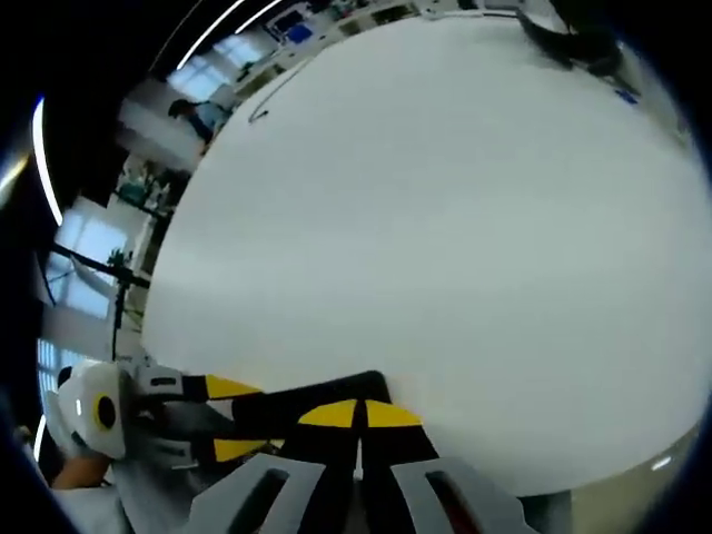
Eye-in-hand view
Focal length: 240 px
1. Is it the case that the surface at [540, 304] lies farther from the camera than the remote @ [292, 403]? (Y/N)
N
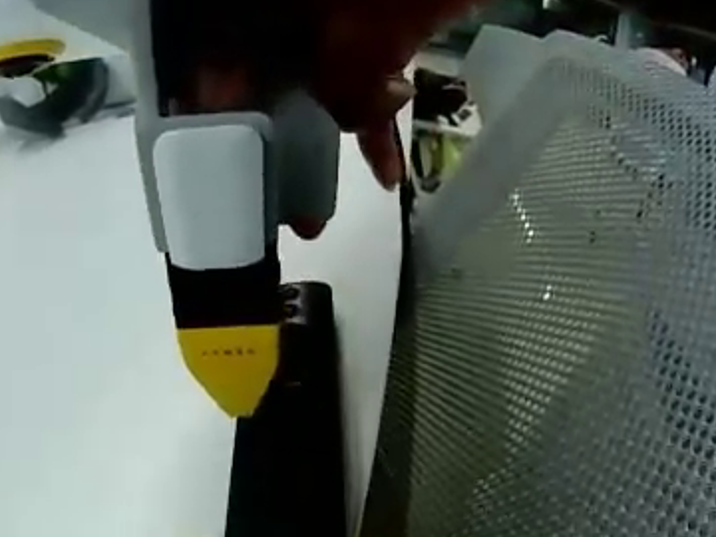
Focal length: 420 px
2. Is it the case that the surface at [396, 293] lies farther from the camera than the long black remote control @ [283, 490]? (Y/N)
Y
